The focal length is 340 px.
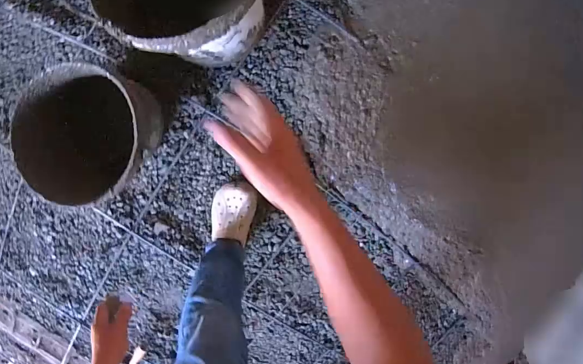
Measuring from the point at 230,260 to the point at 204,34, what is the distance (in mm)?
539

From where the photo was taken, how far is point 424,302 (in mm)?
1126

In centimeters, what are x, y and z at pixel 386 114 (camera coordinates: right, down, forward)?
(25.4, -18.1, 85.6)

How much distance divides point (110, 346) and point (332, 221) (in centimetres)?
39.5

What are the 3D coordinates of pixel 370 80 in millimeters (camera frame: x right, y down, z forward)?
(214, -268, 843)

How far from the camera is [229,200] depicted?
90.3 centimetres

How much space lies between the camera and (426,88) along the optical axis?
82.9 centimetres

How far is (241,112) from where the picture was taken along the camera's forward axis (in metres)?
0.395

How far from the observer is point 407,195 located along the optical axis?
0.917 m

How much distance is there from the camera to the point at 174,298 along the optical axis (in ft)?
3.281

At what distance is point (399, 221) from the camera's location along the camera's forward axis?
94.7 cm

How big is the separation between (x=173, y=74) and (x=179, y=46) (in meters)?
0.357

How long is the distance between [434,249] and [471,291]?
0.954ft

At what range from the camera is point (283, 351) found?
1.112 metres

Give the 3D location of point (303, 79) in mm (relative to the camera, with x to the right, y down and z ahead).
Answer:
(41, -277, 884)

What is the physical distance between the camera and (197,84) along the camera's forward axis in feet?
2.806
